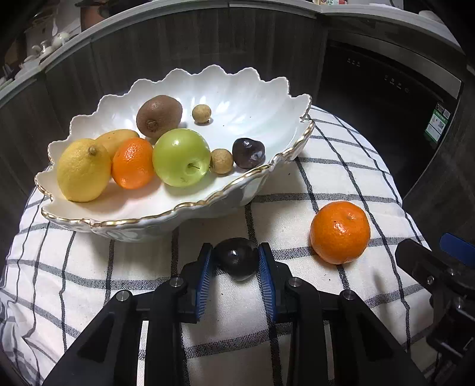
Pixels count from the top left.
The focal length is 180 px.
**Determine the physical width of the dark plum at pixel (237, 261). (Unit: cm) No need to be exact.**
About 3 centimeters across.

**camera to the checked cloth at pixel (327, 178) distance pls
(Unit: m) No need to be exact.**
Estimated at 0.17 meters.

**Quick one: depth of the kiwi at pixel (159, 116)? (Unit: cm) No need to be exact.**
It's roughly 17 centimeters from the lens.

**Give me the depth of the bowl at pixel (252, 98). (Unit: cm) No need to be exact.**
About 21 centimeters from the camera.

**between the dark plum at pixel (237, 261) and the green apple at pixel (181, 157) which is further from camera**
The green apple, by depth.

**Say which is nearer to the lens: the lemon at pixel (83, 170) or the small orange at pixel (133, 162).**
The lemon sits closer.

